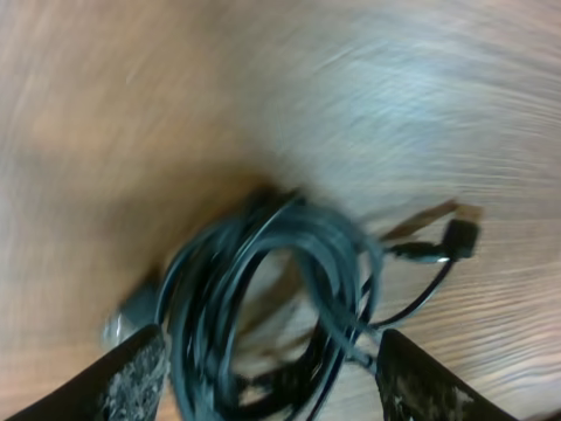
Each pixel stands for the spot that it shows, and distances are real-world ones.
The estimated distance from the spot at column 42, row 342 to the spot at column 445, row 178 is 17.4 centimeters.
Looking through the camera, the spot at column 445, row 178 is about 17.3 centimeters away.
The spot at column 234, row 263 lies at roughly 12.9 centimeters from the camera.
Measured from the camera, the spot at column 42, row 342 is 12.8 centimeters away.
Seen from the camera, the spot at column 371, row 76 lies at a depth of 13.2 centimeters.
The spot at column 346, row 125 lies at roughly 13.8 centimeters from the camera.
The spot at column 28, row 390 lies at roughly 13.4 centimeters from the camera.
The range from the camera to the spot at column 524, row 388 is 35.8 centimeters.
